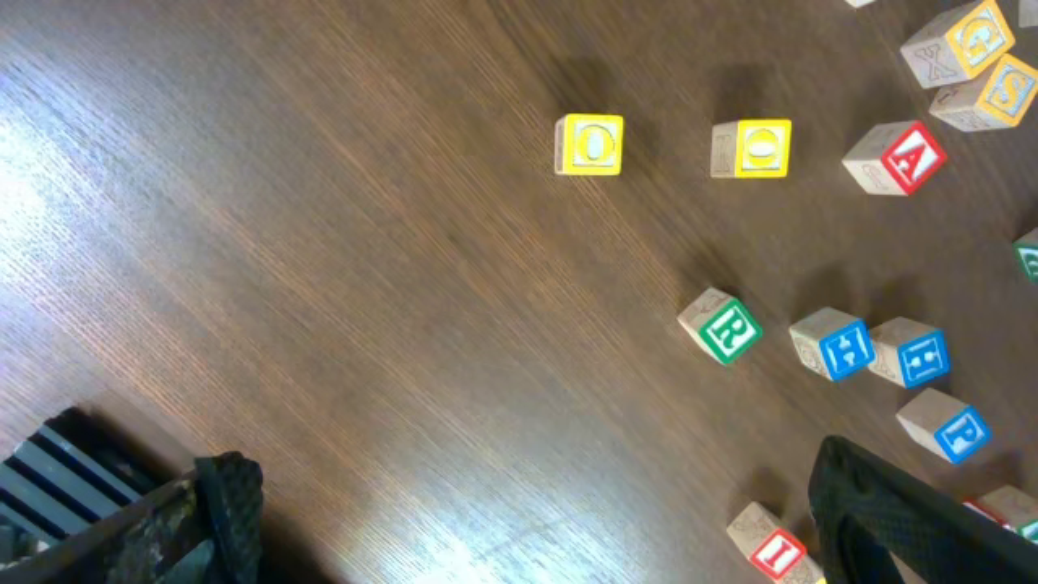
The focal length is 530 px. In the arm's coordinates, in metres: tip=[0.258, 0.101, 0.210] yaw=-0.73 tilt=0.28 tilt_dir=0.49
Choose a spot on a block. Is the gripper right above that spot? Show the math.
Block: at (896, 159)
Going straight down, the gripper lands at: (481, 277)
Error right in the picture ≈ 0.229 m
Error up in the picture ≈ 0.071 m
Picture right, in the arm's axes = (cos(yaw), sin(yaw)) = (cos(-0.73), sin(-0.73)) = (0.745, -0.667)
Picture up, in the arm's axes = (-sin(yaw), cos(yaw)) = (0.667, 0.745)
Move = error right * picture right + error up * picture up = 0.229 * (0.745, -0.667) + 0.071 * (0.667, 0.745) = (0.218, -0.100) m
New position = tip + move = (0.258, 0.101) + (0.218, -0.100) = (0.476, 0.001) m
Length of the move = sqrt(0.218^2 + (-0.100)^2) = 0.240 m
Lined up (within 0.02 m)? 0.240 >= 0.02, so no
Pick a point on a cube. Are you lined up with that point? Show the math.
Cube: at (964, 39)
Going straight down, the gripper lands at: (481, 277)
Error right in the picture ≈ 0.257 m
Error up in the picture ≈ 0.134 m
Picture right, in the arm's axes = (cos(yaw), sin(yaw)) = (cos(-0.73), sin(-0.73)) = (0.745, -0.667)
Picture up, in the arm's axes = (-sin(yaw), cos(yaw)) = (0.667, 0.745)
Move = error right * picture right + error up * picture up = 0.257 * (0.745, -0.667) + 0.134 * (0.667, 0.745) = (0.281, -0.072) m
New position = tip + move = (0.258, 0.101) + (0.281, -0.072) = (0.539, 0.029) m
Length of the move = sqrt(0.281^2 + (-0.072)^2) = 0.290 m
Lined up (within 0.02 m)? 0.290 >= 0.02, so no
